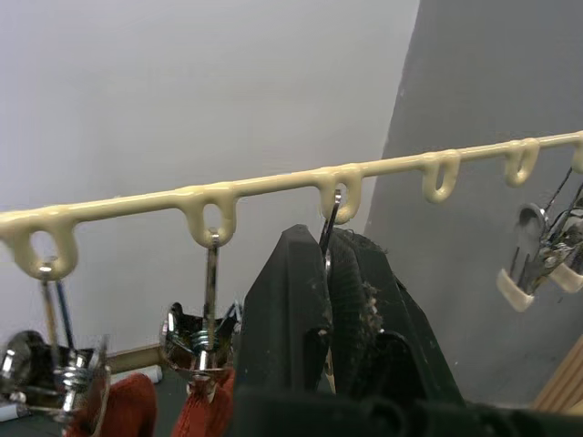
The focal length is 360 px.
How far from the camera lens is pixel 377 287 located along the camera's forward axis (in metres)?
0.071

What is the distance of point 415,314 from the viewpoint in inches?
2.69

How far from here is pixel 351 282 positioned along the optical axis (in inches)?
2.90

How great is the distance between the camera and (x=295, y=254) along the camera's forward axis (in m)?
0.078

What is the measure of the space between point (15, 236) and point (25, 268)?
13mm

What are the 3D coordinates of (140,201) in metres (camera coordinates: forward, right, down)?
(0.107, -0.045, -0.004)

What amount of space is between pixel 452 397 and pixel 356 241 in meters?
0.038

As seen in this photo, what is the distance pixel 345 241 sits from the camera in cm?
8.6

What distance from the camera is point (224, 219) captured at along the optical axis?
0.379ft

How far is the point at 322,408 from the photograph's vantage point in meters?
0.047

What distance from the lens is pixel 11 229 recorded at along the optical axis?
0.098 m

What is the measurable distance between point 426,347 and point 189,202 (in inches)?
2.97

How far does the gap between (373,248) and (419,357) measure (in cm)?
2.9

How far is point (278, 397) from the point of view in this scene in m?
0.048

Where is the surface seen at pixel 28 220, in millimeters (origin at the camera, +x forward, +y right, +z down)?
(98, -73, 1)

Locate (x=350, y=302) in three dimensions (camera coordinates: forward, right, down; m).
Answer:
(0.071, 0.011, 0.017)
